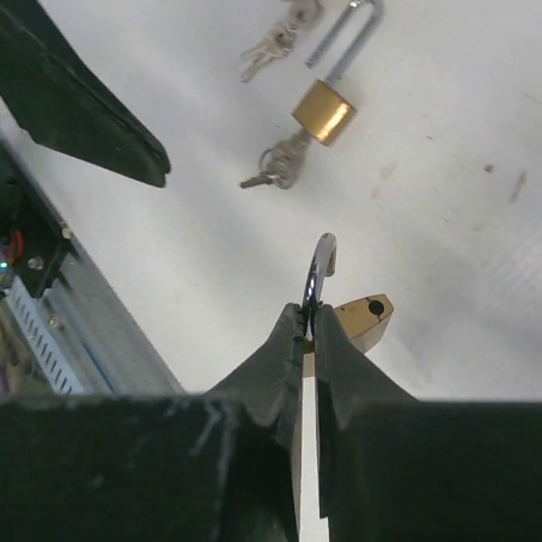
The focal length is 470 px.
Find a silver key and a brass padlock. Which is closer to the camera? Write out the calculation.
Silver key: pixel (278, 44), depth ~ 29.0 cm
Brass padlock: pixel (326, 114), depth ~ 26.0 cm
Comparison: 26.0 < 29.0
Answer: brass padlock
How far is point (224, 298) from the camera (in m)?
0.31
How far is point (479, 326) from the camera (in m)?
0.22
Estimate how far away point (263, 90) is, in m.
0.30
